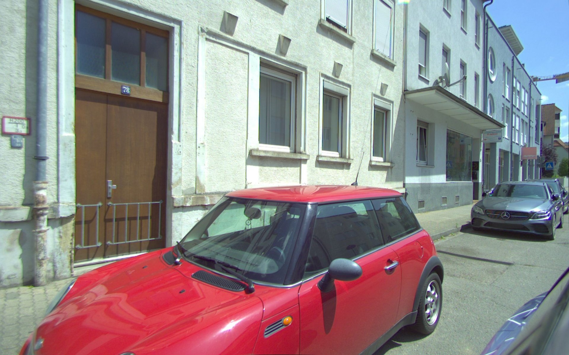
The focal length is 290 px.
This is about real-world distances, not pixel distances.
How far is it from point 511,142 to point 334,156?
21.0 meters

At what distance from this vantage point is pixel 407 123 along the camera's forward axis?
403 inches

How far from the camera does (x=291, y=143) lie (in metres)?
6.91

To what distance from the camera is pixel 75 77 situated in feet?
13.2

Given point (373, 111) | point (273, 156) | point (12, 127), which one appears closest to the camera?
point (12, 127)

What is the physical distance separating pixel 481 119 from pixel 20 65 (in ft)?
54.2

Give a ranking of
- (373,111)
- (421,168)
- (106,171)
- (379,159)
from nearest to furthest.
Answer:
(106,171), (379,159), (373,111), (421,168)

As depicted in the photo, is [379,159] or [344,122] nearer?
[344,122]

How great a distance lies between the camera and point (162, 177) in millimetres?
4867

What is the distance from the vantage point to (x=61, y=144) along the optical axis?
380 centimetres

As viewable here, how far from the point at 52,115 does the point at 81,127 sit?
403mm

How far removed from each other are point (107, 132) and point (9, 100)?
111 cm

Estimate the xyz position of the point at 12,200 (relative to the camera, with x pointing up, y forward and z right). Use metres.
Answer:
(-0.31, 3.51, -3.21)

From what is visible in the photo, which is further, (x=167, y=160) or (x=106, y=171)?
(x=167, y=160)

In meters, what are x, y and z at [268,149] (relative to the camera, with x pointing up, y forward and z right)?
(0.51, 6.37, -0.28)

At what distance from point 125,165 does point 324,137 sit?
5.38 metres

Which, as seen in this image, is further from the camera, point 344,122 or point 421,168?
point 421,168

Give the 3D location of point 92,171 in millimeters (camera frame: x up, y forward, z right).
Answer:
(41, 4210, -2697)

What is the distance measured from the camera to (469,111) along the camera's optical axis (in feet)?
40.6

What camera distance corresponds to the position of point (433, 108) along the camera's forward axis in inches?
462

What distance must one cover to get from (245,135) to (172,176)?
165 cm

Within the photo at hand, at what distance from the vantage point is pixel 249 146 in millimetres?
5844

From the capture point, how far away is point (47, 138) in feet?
12.0
